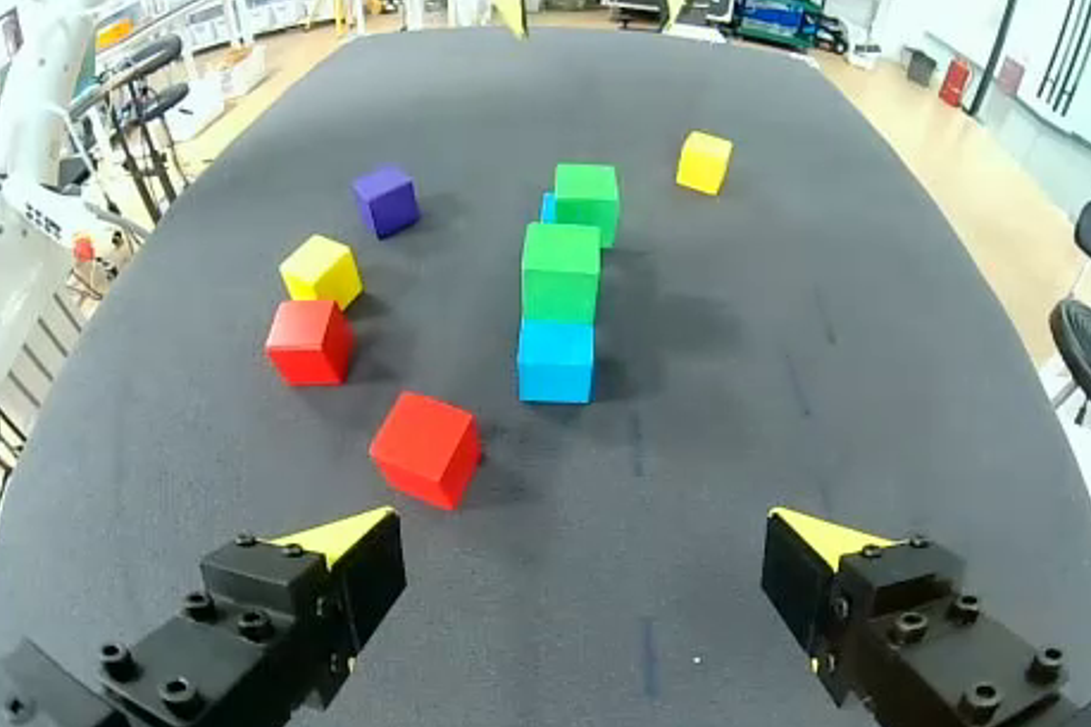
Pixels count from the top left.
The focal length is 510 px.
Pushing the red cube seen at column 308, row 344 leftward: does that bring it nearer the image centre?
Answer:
no
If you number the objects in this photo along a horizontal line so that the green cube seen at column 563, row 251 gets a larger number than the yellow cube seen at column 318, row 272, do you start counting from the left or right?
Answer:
left
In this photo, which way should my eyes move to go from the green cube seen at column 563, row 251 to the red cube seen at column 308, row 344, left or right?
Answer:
left
